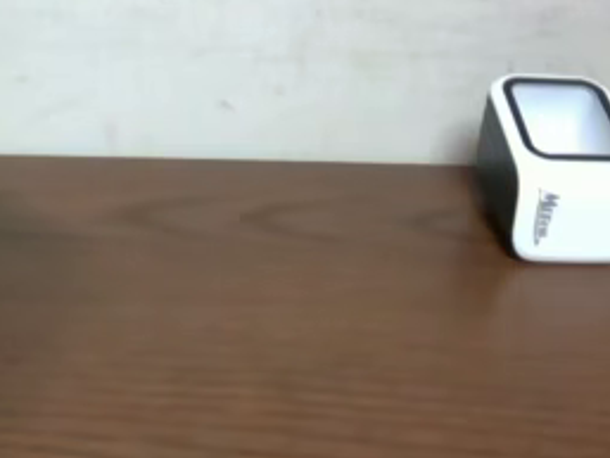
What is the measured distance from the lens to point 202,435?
333 mm

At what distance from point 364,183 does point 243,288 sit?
0.577 ft

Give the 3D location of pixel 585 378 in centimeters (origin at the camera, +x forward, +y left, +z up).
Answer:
(39.5, -14.1, -7.6)

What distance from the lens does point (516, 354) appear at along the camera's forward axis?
0.41m

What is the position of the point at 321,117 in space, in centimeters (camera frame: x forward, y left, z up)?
(59.8, -1.1, 8.4)

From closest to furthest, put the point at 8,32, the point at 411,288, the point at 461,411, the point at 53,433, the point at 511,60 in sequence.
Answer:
the point at 53,433 → the point at 461,411 → the point at 411,288 → the point at 8,32 → the point at 511,60

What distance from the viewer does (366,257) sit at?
486mm

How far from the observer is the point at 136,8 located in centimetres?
54.8

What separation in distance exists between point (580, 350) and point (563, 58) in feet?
0.87

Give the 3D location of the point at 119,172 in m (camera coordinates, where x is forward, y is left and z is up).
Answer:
(0.568, 0.138, 0.042)

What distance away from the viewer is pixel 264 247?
19.18 inches

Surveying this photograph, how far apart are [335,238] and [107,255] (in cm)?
14.6

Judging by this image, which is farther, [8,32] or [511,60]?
[511,60]

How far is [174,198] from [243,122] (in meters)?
0.09

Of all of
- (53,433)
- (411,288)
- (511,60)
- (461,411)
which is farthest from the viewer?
(511,60)

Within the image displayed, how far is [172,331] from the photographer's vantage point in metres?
0.40

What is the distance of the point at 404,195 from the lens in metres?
0.57

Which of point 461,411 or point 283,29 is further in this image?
point 283,29

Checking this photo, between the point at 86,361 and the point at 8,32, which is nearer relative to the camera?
the point at 86,361

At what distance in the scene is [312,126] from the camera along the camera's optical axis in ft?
1.97

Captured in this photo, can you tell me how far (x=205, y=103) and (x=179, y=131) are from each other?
3.0cm

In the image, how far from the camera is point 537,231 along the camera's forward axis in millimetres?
483

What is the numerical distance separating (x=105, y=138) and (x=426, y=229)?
0.25 meters
